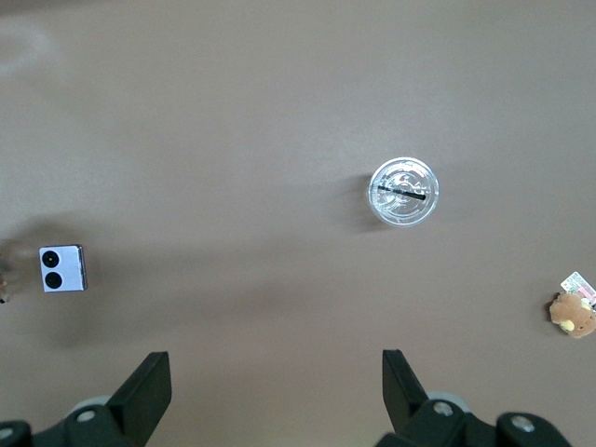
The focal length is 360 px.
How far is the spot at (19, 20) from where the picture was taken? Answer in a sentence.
The distance between the camera and the spot at (19, 20) comes out to 63.0 centimetres.
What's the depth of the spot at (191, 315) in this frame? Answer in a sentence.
The distance between the lens and the spot at (191, 315) is 67.5 centimetres.
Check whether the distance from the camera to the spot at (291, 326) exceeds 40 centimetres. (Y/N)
Y.
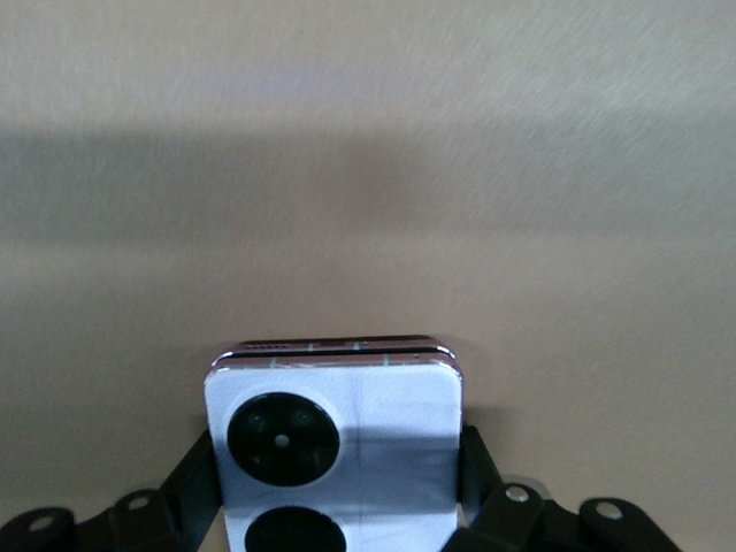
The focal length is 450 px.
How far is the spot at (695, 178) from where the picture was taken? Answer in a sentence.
The distance between the camera and the spot at (695, 178) comes out to 12.3 centimetres.
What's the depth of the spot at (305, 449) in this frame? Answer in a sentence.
The distance between the lens and the spot at (305, 449) is 12.4 centimetres.
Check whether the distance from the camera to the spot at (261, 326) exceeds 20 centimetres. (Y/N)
N.
